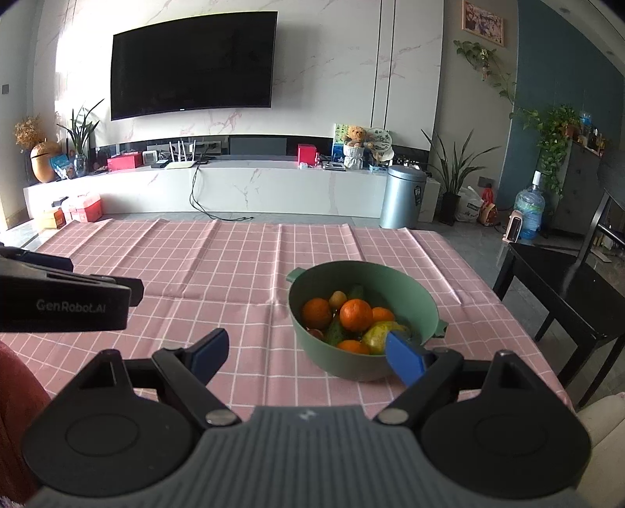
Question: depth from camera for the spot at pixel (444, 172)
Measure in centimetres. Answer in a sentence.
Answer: The distance from the camera to the spot at pixel (444, 172) is 191.9 cm.

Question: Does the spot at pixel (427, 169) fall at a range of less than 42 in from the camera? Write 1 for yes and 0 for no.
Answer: 0

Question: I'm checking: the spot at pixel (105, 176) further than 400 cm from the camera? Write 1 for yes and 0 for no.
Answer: 0

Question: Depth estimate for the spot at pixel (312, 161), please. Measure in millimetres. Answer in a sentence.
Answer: The camera sees the spot at pixel (312, 161) at a depth of 1867 mm.

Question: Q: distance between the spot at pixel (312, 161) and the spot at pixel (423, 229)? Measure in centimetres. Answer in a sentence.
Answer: In the real scene, the spot at pixel (312, 161) and the spot at pixel (423, 229) are separated by 87.7 cm, point to point.

